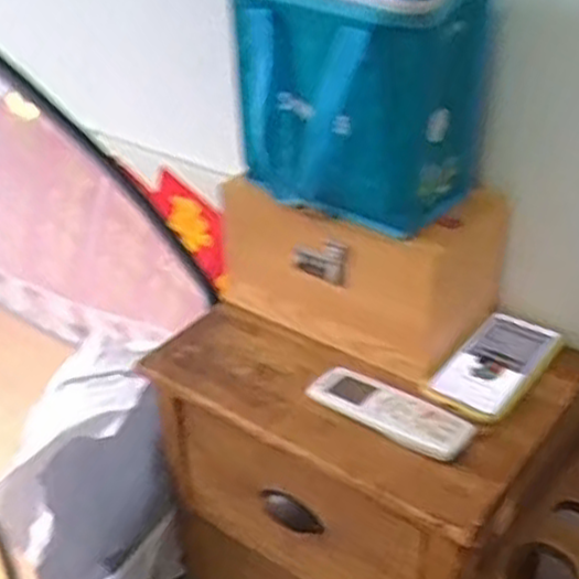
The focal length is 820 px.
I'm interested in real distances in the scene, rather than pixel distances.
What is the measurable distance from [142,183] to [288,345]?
1.399ft

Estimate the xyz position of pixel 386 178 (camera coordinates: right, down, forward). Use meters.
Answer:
(0.087, -0.099, 0.746)

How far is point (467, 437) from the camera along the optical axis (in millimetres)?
725

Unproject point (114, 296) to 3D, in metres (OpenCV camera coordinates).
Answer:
(-0.284, 0.012, 1.335)

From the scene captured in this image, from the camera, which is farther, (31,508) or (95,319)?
(95,319)

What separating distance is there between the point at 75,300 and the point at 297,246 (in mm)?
661

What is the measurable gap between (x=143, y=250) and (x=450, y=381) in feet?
2.107

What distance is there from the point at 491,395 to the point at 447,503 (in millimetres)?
143

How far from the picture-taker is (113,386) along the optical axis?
3.624 ft

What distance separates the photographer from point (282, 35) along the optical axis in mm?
747

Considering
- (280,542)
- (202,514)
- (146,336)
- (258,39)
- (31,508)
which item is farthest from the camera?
(146,336)

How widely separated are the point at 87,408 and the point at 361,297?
0.477m

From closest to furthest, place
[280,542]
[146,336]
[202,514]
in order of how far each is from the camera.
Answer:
[280,542] < [202,514] < [146,336]

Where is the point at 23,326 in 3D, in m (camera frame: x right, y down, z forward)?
(-0.502, 0.072, 1.555)

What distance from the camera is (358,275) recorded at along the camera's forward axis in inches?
31.65

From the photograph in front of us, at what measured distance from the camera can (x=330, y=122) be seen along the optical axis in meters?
0.750

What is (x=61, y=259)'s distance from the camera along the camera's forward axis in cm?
139.8

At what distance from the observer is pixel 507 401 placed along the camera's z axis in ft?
2.577

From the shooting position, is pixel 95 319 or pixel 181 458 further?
pixel 95 319

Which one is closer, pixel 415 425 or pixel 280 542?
pixel 415 425

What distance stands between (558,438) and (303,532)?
270 mm

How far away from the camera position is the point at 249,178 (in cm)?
86.1

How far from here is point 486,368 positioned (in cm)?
82.4
